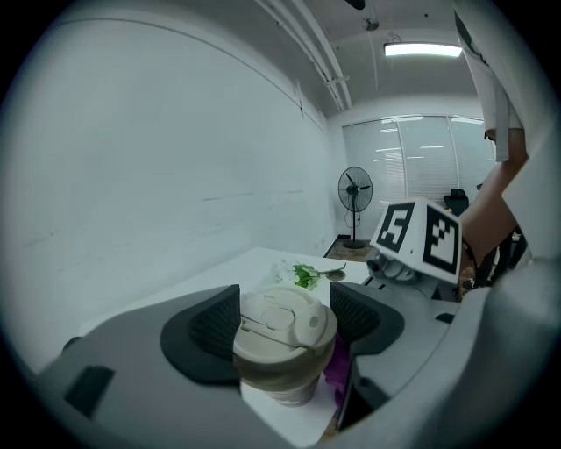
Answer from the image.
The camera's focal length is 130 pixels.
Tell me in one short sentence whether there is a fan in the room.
Yes, a black standing fan is in the background.

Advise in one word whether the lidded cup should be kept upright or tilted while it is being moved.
Upright

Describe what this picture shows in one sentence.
A gripper holds a cup with a pale lid near a white table with something green and leafy on it, in a white-walled room with a standing fan and another device bearing black-and-white square markers.

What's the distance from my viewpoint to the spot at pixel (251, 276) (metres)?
0.471

